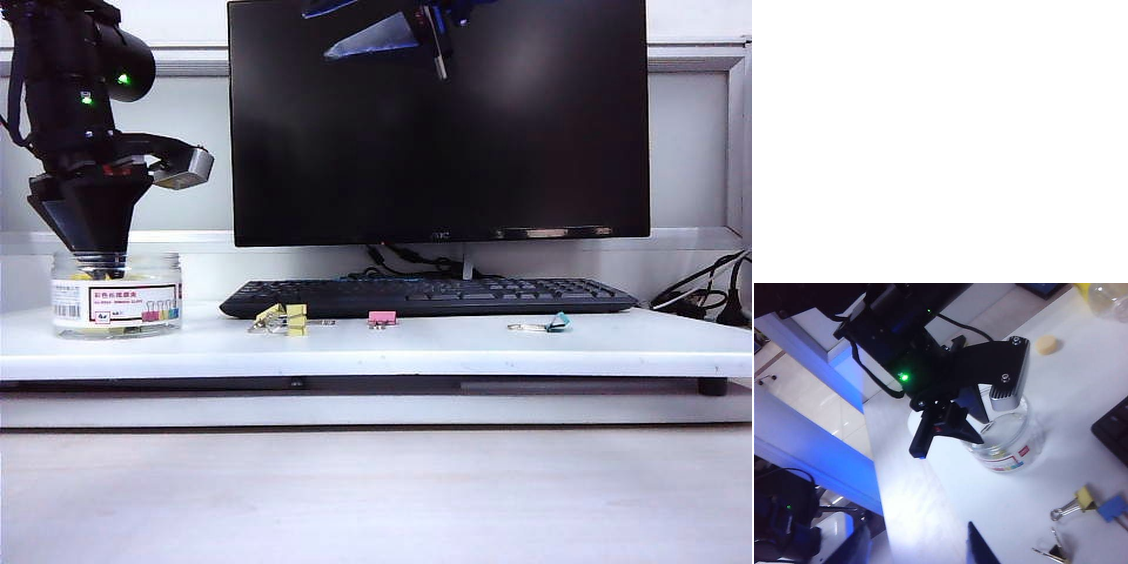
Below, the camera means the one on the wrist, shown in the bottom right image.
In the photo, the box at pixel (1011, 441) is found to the right of the gripper.
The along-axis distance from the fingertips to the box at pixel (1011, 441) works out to 18.7cm.
